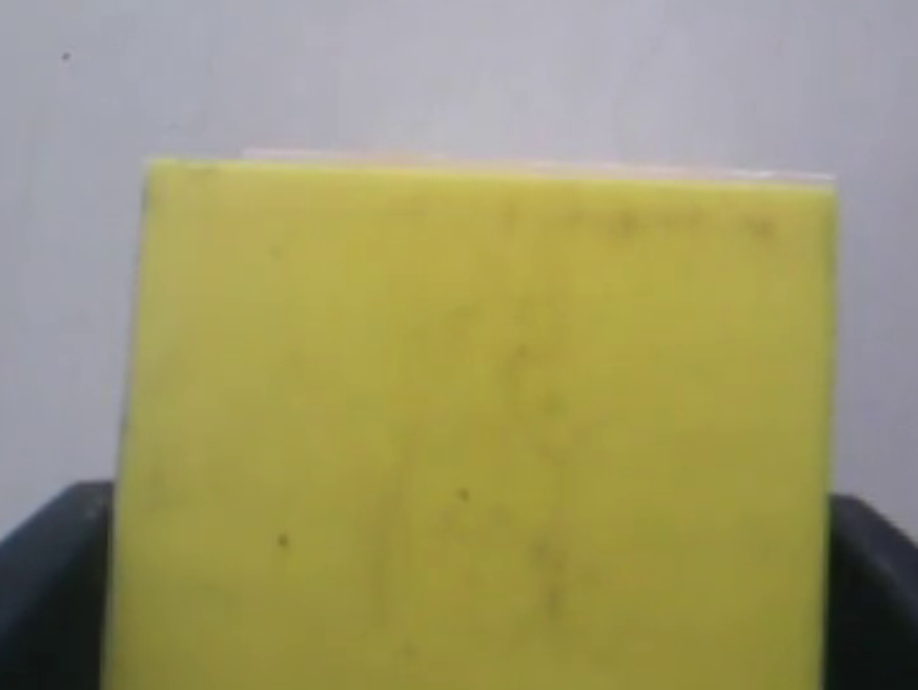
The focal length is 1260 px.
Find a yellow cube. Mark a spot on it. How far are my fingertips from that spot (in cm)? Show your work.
Where the fingertips would meet: at (482, 581), depth: about 12.0 cm
Yellow cube: at (465, 565), depth: about 10.3 cm
Forward = object depth - fingertip depth = 10.3 - 12.0 = -1.7 cm
Right of the fingertips: about -0.2 cm
Down from the fingertips: about -0.6 cm
Straight-line distance = sqrt(forward^2 + right^2 + down^2) = sqrt((-1.7)^2 + (-0.2)^2 + (-0.6)^2) = 1.8 cm
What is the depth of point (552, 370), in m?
0.10
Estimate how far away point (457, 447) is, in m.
0.10
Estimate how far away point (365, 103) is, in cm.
25.0
